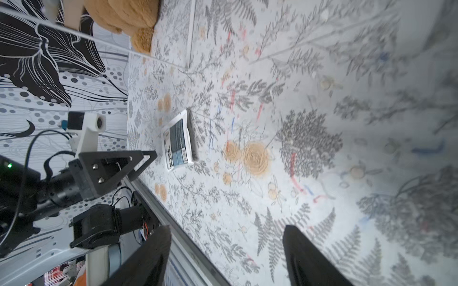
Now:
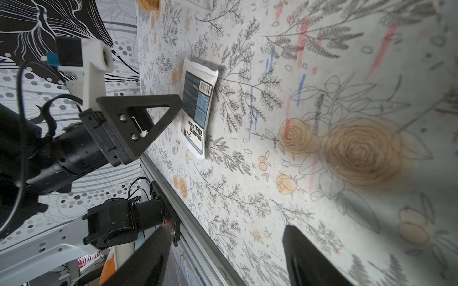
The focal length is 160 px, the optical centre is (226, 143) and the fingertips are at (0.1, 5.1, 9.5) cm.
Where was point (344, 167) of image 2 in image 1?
[250, 165]
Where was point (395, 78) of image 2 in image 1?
[263, 124]
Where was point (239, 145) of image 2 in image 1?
[203, 156]
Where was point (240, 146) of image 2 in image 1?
[204, 156]
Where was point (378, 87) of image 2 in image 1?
[259, 127]
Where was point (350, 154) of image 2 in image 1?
[251, 159]
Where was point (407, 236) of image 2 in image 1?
[271, 196]
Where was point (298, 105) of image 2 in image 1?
[232, 133]
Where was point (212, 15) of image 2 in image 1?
[188, 70]
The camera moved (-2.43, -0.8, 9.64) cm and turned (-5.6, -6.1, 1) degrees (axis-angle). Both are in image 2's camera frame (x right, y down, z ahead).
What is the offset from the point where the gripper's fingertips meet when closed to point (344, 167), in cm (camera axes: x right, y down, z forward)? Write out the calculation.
Match in image 1: (250, 165)
Lens distortion: small
Without the rotation = (250, 165) rotated by (5.6, 6.1, -1) degrees = (268, 149)
Disparity in x = 268 - 344 = -76 px
Pixels from centre = 268 - 226 = 42 px
Depth = (focal length * move right - pixels from centre * move ahead) / disparity = (160 * (-2.43) - 42 * 9.64) / (-76) = (-388.8 - 404.88) / (-76) = -793.68 / (-76) = 10.4 cm
Right of the camera = (x - centre x) * depth / focal length = (344 - 226) * 10.4 / 160 = 7.7 cm
Down from the camera = (y - centre y) * depth / focal length = (167 - 143) * 10.4 / 160 = 1.6 cm
Offset = (right, down, depth) - fingertips = (7.7, 1.6, 10.4) - (0.1, 5.1, 9.5) = (7.6, -3.5, 0.9) cm
If I closed now, would that point be between the fingertips? no
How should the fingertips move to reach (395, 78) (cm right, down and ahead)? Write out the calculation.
Match in image 1: (263, 124)
Lens distortion: small
Without the rotation = (263, 124) rotated by (5.6, 6.1, -1) degrees = (282, 106)
Disparity in x = 282 - 395 = -113 px
Pixels from centre = 282 - 226 = 56 px
Depth = (focal length * move right - pixels from centre * move ahead) / disparity = (160 * (-2.43) - 56 * 9.64) / (-113) = (-388.8 - 539.84) / (-113) = -928.64 / (-113) = 8.2 cm
Right of the camera: about 8.7 cm
Down from the camera: about -3.1 cm
Offset = (right, down, depth) - fingertips = (8.7, -3.1, 8.2) - (0.1, 5.1, 9.5) = (8.6, -8.2, -1.3) cm
If I closed now, would that point be between the fingertips? no
